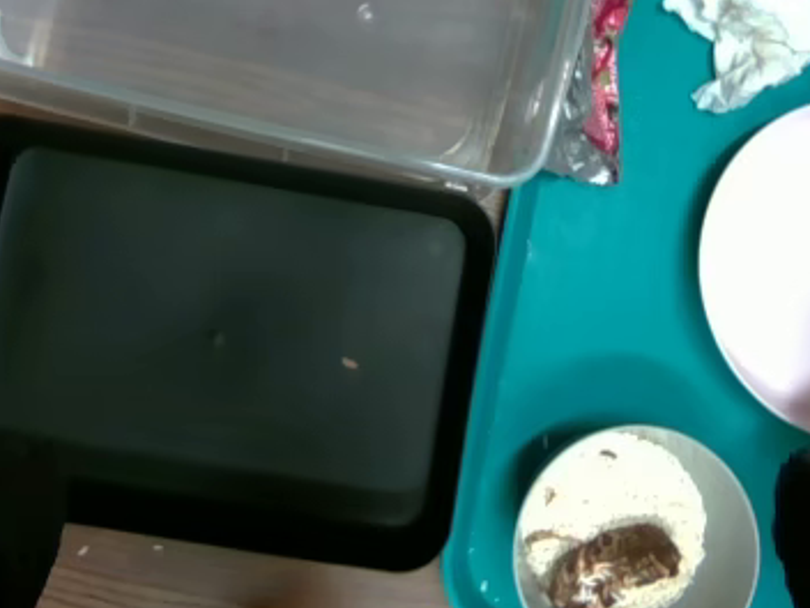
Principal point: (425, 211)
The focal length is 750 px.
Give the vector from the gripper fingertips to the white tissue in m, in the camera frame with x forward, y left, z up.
(0.307, -0.178, 0.145)
